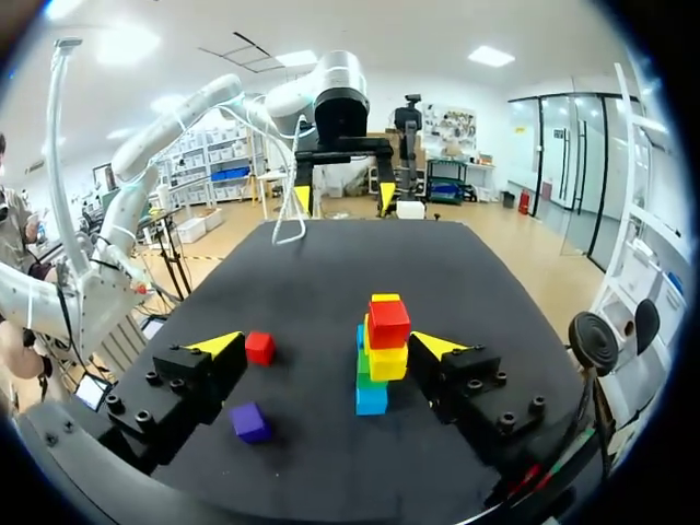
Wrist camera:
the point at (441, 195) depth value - 3.68 m.
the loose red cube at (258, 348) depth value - 0.25 m.
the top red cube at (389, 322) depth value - 0.17 m.
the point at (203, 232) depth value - 2.86 m.
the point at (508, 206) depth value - 3.57 m.
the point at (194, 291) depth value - 0.41 m.
